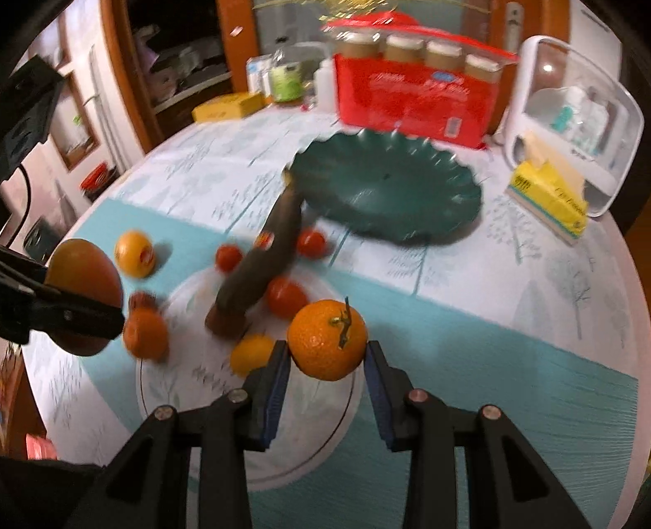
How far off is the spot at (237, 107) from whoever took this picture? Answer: 50.0 cm
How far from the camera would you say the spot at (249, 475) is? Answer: 12.3 cm
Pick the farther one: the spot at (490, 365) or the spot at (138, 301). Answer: the spot at (138, 301)
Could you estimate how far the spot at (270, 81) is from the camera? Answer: 50.8 cm
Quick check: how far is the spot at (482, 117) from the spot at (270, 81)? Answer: 49.4 cm
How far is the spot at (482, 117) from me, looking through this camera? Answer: 32.4 cm
